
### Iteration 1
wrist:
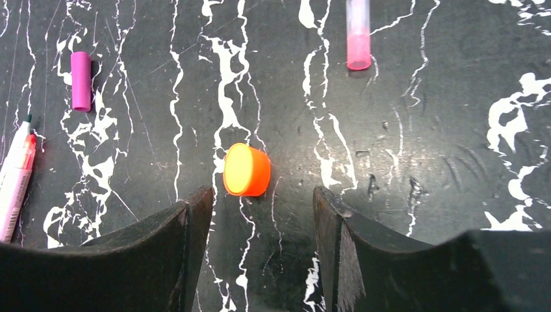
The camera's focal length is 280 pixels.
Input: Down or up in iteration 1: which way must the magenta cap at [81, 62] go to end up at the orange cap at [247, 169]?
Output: down
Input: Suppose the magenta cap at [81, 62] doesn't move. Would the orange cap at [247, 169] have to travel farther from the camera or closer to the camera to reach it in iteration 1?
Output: farther

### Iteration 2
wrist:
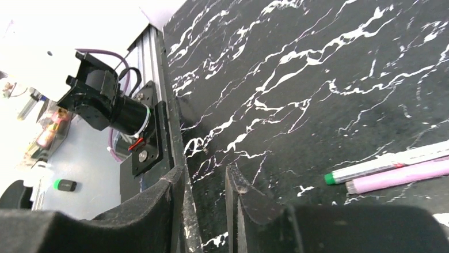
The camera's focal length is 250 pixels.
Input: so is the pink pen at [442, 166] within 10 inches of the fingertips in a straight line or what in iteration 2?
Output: yes
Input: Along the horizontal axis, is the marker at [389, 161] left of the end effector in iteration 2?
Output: no
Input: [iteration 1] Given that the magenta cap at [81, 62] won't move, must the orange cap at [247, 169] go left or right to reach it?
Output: left
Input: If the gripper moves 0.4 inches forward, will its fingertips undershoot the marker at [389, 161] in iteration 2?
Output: yes
